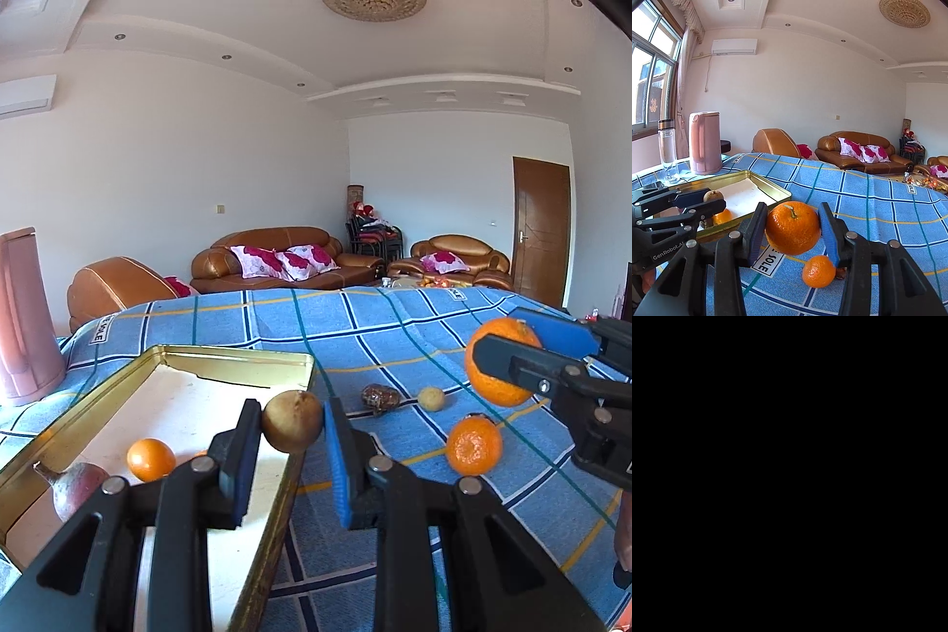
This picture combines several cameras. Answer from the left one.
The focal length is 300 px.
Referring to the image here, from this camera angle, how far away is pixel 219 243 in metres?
2.700

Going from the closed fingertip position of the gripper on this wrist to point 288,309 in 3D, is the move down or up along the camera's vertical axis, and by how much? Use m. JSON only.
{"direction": "up", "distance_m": 0.052}

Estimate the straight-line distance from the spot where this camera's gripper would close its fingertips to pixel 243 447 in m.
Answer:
0.046

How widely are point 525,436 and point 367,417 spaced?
0.169m

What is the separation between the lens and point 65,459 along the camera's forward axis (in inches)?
6.38

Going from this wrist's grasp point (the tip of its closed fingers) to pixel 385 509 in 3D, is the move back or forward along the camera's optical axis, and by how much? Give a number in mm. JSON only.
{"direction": "back", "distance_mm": 68}

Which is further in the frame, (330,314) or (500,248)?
(500,248)

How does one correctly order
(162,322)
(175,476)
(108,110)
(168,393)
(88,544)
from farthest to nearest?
(108,110), (162,322), (168,393), (175,476), (88,544)

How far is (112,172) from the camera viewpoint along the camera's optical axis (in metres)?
1.786

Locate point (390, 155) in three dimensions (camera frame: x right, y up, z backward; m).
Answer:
(1.175, 2.447, -3.978)

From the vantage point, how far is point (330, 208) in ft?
13.636

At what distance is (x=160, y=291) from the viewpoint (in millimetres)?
1154

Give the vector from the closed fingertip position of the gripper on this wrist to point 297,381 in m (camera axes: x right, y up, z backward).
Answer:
(-0.008, -0.027, -0.178)

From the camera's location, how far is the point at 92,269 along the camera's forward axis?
111.9 cm

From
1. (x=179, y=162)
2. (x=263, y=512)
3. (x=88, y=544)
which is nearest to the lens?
(x=88, y=544)

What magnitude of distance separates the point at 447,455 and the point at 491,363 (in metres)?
0.130

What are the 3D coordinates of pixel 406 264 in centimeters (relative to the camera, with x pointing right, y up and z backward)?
(107.5, 62.1, -337.0)

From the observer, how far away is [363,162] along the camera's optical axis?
13.942ft

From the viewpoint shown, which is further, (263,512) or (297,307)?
(297,307)

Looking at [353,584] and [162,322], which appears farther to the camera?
[162,322]

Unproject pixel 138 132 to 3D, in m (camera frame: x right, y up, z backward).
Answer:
(-1.476, 1.621, -1.858)

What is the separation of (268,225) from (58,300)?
7.759 feet

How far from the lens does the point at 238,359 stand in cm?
30.8

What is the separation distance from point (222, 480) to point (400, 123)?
4.922 m

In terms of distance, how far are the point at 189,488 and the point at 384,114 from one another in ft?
16.646

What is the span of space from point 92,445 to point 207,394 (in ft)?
0.448

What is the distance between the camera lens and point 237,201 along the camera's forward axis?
288.2 cm
